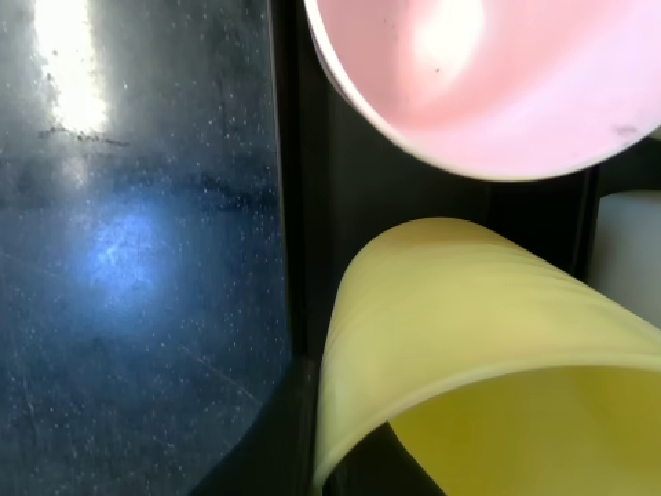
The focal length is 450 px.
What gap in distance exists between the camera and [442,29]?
0.149 m

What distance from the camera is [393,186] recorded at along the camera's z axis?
6.49 inches

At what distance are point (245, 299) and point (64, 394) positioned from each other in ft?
0.274

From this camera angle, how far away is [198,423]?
0.182m

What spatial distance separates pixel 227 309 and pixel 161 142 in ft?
0.217

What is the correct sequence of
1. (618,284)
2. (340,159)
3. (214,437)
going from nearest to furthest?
(618,284) < (340,159) < (214,437)

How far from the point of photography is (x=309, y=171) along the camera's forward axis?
0.159 meters

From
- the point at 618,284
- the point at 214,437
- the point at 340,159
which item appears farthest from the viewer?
the point at 214,437

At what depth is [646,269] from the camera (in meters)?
0.131

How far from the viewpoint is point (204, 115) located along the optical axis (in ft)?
0.493

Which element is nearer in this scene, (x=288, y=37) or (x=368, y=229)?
(x=288, y=37)

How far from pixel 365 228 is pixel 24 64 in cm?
12.8

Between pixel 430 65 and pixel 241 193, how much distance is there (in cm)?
7.7

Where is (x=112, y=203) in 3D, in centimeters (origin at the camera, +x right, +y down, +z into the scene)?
(-7.8, -1.6, 15.3)

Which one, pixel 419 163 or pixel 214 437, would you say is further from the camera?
pixel 214 437

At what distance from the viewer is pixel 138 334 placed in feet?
0.549

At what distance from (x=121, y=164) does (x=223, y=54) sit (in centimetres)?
5.1

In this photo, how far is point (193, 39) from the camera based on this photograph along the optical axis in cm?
14.3

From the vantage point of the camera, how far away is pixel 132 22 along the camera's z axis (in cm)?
13.9

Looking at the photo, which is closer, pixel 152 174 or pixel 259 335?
pixel 152 174

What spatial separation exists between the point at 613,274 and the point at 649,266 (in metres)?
0.011

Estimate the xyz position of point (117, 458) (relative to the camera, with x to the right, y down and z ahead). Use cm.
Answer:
(-9.0, 8.9, 18.1)

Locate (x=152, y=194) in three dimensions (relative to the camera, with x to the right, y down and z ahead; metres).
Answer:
(-0.063, -0.019, 0.154)
